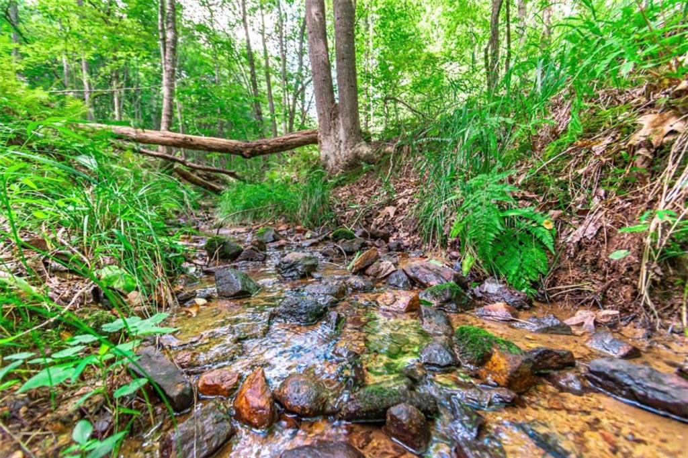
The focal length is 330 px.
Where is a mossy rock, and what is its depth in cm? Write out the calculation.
Location: (480, 344)
Edge pixels: (454, 340), (521, 350)
Apparent span = sqrt((521 - 454)^2 + (350 - 340)^2) = 68 px
True span ≈ 19.5 cm
Distance from the camera = focal length * true span / apparent span = 330 * 19.5 / 68 = 94.6 cm
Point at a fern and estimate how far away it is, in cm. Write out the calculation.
Location: (502, 231)
Edge pixels: (465, 182), (538, 279)
Apparent span = sqrt((538 - 465)^2 + (279 - 182)^2) = 121 px
True span ≈ 47.1 cm
Distance from the camera = focal length * true span / apparent span = 330 * 47.1 / 121 = 128.5 cm
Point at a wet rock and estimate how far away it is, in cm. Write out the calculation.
Location: (382, 401)
Edge pixels: (342, 406), (433, 397)
Apparent span = sqrt((433 - 342)^2 + (406 - 397)^2) = 91 px
True span ≈ 21.4 cm
Distance from the camera = focal length * true span / apparent span = 330 * 21.4 / 91 = 77.6 cm
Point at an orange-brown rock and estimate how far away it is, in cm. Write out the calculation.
Location: (254, 401)
Edge pixels: (254, 371), (256, 428)
Apparent span = sqrt((256 - 254)^2 + (428 - 371)^2) = 57 px
True span ≈ 13.6 cm
Distance from the camera = focal length * true span / apparent span = 330 * 13.6 / 57 = 78.7 cm
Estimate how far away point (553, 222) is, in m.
1.272
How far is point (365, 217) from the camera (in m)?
2.452
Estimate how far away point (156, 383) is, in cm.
79.7
